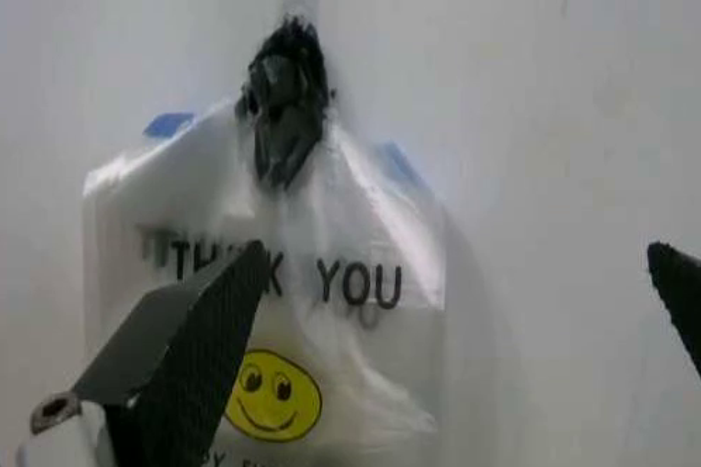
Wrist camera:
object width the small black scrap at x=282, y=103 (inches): 2.9
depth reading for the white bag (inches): 17.2
